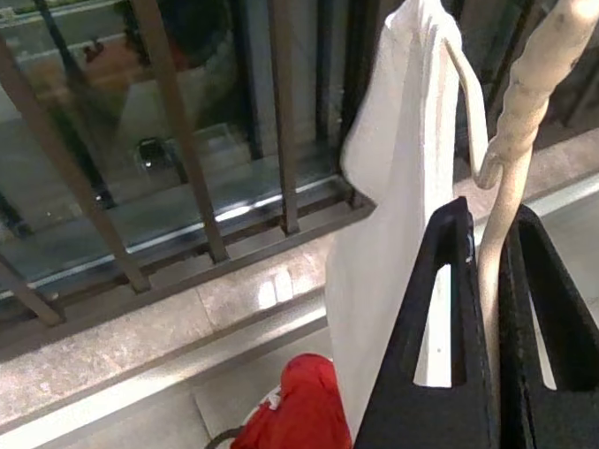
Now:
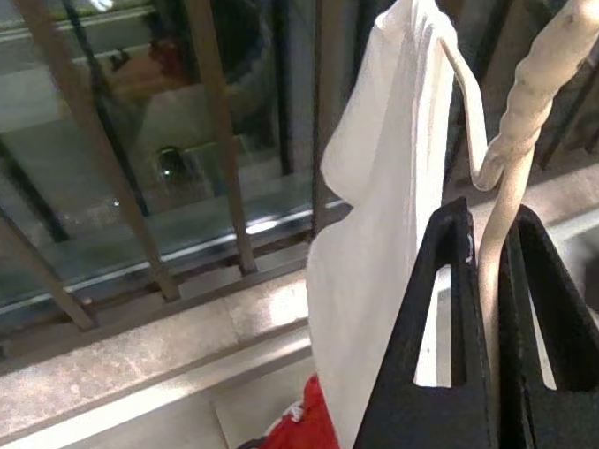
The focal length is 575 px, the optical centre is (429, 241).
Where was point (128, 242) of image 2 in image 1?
[93, 235]
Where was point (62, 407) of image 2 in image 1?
[33, 405]
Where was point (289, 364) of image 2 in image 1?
[268, 352]
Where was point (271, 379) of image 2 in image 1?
[250, 368]
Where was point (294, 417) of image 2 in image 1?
[272, 405]
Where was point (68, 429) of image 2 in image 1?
[44, 428]
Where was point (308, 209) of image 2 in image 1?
[278, 193]
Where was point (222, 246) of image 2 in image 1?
[192, 234]
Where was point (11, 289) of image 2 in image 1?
out of view
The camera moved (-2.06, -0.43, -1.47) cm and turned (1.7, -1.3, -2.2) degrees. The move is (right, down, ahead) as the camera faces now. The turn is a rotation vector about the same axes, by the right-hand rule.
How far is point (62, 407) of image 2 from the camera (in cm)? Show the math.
Match in image 1: (33, 405)
Lens distortion: small
Without the rotation = (33, 405) rotated by (-1.7, 1.3, 2.2) degrees = (42, 406)
Shift in x = 42 - 62 = -20 px
Pixels from centre = 42 - 429 = -387 px
Depth = (focal length · move right - pixels from centre · move ahead) / shift = (575 · (-2.06) - (-387) · (-1.47)) / (-20) = (-1184.5 - 568.89) / (-20) = -1753.39 / (-20) = 87.7 cm
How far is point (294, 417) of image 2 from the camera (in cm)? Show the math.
Match in image 1: (272, 405)
Lens distortion: small
Without the rotation = (272, 405) rotated by (-1.7, 1.3, 2.2) degrees = (278, 417)
Shift in x = 278 - 294 = -16 px
Pixels from centre = 278 - 429 = -151 px
Depth = (focal length · move right - pixels from centre · move ahead) / shift = (575 · (-2.06) - (-151) · (-1.47)) / (-16) = (-1184.5 - 221.97) / (-16) = -1406.47 / (-16) = 87.9 cm
